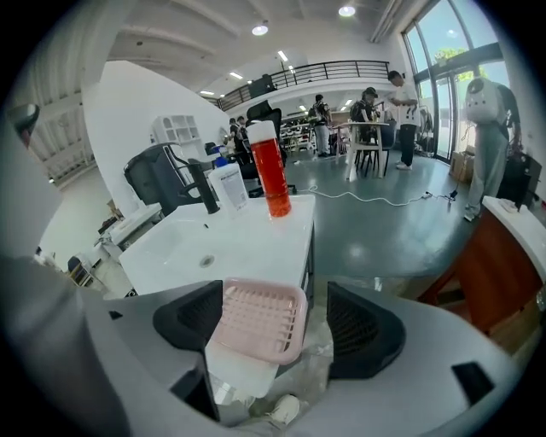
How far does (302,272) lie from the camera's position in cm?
17.9

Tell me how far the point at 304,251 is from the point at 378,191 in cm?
149.9

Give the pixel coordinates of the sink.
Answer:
(239, 242)

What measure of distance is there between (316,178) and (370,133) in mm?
1241

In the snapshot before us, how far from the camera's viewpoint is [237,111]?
4.599m

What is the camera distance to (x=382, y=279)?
51.3cm

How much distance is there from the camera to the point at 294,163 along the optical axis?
304.9cm

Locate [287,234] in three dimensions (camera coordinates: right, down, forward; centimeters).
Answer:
(2.7, 3.0, 25.3)

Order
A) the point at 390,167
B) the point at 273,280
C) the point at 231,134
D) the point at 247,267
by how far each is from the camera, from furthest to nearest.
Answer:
1. the point at 231,134
2. the point at 390,167
3. the point at 247,267
4. the point at 273,280

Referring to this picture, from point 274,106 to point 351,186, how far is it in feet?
18.339

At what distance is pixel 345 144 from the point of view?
308.3 cm

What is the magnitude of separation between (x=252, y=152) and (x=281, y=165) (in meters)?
0.065

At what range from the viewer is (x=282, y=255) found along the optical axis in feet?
0.698

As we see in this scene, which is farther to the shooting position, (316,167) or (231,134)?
(231,134)

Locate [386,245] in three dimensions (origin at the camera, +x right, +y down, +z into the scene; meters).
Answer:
(0.713, 0.167, 0.659)

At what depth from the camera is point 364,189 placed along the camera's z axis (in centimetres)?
127.9

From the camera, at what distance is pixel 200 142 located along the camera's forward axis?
262.8cm

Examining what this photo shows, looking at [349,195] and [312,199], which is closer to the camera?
[312,199]

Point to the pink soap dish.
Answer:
(261, 319)
